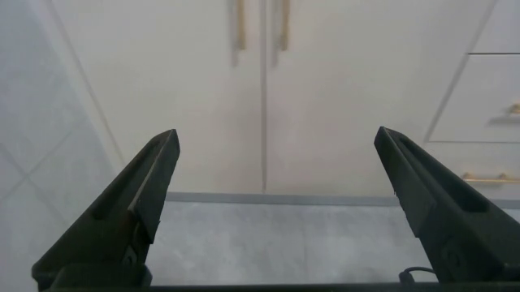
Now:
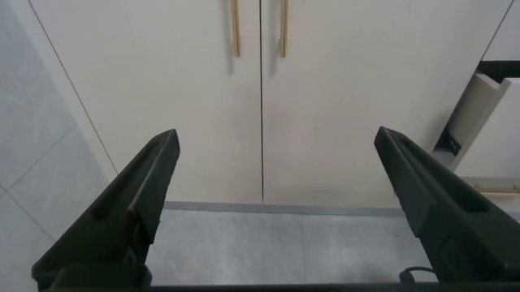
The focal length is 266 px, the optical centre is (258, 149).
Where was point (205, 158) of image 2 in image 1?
[210, 150]
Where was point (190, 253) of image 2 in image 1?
[194, 242]
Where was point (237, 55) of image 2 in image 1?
[242, 49]
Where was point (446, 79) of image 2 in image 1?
[436, 73]
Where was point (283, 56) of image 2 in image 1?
[284, 49]
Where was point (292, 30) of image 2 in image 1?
[293, 26]
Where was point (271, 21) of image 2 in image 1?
[273, 18]
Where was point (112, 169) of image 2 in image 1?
[119, 161]
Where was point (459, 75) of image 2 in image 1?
[448, 68]
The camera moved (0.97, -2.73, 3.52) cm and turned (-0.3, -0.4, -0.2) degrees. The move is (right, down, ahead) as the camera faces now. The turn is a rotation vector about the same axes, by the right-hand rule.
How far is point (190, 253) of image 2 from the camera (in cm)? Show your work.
In image 1: (194, 242)
Lens distortion: small
With the camera's turn undone = (194, 242) rotated by (0.3, 0.4, 0.2) degrees = (196, 240)
Disparity in y = 240 − 253 = -13 px
Pixels from centre = 240 − 149 = 91 px
Depth = (focal length × move down − pixels from centre × move ahead) / disparity = (266 × (-2.73) − 91 × 3.52) / (-13) = (-726.18 − 320.32) / (-13) = -1046.5 / (-13) = 80.5 cm
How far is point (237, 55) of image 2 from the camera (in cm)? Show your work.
In image 1: (242, 49)
Lens distortion: small
With the camera's turn undone = (242, 49) rotated by (0.3, 0.4, 0.2) degrees = (244, 47)
Disparity in y = 47 − 55 = -8 px, too small to triangulate
Depth by eye ≈ 51.7 cm
